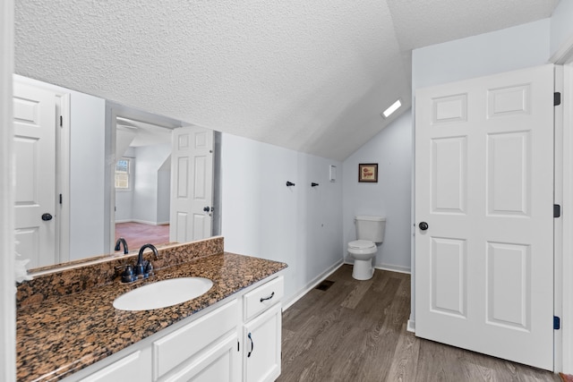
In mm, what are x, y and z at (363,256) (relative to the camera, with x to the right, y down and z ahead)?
(996, 841, 3344)

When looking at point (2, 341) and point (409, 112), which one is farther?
point (409, 112)

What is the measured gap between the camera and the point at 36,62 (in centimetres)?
94

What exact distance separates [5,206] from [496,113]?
8.17ft

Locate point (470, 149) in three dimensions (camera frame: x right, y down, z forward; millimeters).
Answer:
(1383, -310, 1954)

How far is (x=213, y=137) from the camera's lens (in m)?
1.80

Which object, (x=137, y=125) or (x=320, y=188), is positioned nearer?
(x=137, y=125)

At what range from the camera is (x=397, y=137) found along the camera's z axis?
12.3 feet

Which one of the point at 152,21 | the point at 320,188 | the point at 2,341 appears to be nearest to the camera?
the point at 2,341

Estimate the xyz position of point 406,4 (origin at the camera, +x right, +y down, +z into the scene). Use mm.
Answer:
(796, -1240, 1731)

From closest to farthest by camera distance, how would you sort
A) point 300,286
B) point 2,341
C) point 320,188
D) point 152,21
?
point 2,341, point 152,21, point 300,286, point 320,188

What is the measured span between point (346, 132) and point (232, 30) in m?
2.26

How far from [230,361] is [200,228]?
83 cm

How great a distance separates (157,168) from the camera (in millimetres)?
1501

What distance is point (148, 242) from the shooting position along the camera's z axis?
4.74 ft

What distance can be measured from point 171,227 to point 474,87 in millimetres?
2341

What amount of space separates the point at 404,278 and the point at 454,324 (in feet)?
4.97

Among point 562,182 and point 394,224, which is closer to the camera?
point 562,182

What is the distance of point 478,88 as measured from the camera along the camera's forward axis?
192cm

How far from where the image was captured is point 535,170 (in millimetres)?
1767

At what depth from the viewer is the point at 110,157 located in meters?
1.24

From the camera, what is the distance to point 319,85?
6.67 feet

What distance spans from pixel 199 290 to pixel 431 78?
240cm
